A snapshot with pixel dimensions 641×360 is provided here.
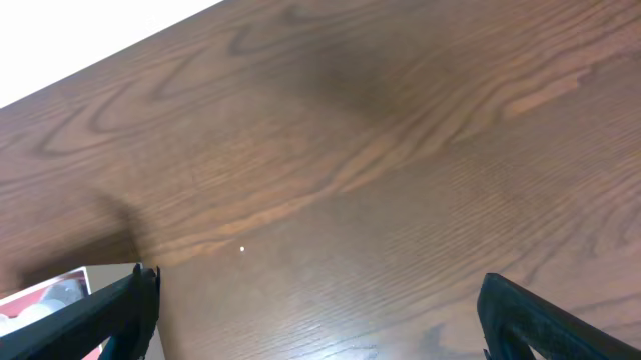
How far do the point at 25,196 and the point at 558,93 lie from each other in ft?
2.422

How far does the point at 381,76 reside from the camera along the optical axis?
43.2 centimetres

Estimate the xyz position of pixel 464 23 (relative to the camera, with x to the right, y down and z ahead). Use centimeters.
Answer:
(19.6, -20.8, 43.1)

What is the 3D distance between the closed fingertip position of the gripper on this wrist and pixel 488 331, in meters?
0.049

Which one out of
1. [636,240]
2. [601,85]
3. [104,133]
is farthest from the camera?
[104,133]

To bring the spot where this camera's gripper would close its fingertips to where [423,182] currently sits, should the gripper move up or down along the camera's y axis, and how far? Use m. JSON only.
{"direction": "up", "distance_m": 0.030}

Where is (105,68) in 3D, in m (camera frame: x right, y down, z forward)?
(-0.328, -0.171, 0.499)

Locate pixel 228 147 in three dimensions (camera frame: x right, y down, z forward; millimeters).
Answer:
(-120, -42, 442)

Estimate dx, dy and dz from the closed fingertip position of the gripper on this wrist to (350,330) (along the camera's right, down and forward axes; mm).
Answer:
(37, 140, 277)

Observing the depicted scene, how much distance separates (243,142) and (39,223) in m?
0.318

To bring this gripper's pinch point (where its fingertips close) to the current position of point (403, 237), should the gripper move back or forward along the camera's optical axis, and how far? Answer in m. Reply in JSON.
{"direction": "forward", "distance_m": 0.290}

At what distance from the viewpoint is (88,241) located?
442mm

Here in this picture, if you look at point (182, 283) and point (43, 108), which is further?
point (43, 108)

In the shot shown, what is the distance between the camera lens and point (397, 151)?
0.407 meters

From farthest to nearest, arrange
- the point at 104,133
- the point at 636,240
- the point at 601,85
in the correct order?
1. the point at 104,133
2. the point at 601,85
3. the point at 636,240

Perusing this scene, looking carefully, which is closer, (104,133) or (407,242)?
(407,242)

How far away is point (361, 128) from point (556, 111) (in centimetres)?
23.5

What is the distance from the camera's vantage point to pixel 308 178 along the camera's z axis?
41.7cm

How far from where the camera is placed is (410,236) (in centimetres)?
38.4

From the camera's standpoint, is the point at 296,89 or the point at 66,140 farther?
the point at 66,140

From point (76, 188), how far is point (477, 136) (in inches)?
21.64

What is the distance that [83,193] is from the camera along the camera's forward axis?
45.9cm

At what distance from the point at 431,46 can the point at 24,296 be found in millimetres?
561

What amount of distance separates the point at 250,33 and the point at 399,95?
0.236 m

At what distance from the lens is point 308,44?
0.458 meters

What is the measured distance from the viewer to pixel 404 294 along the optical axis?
14.61 inches

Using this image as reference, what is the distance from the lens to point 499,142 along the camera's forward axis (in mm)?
391
